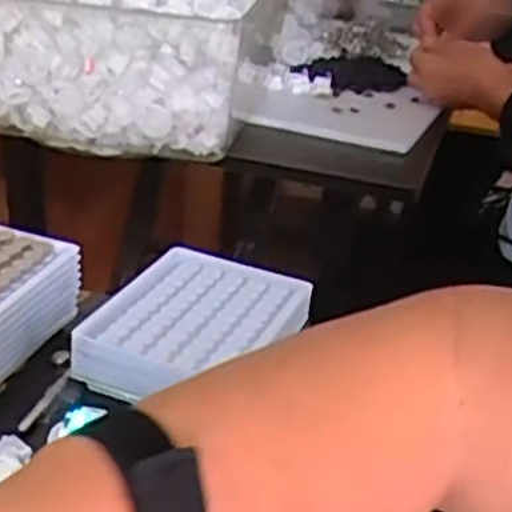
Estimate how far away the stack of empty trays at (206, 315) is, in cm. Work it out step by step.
Edges: (74, 379), (304, 280)
Physical size: about 14.9 cm
Size in pixels = sqrt((304 - 74)^2 + (379 - 280)^2) = 250 px
Focal length: about 850 px
Depth = focal length * physical size / size in pixels = 850 * 14.9 / 250 = 50.7 cm
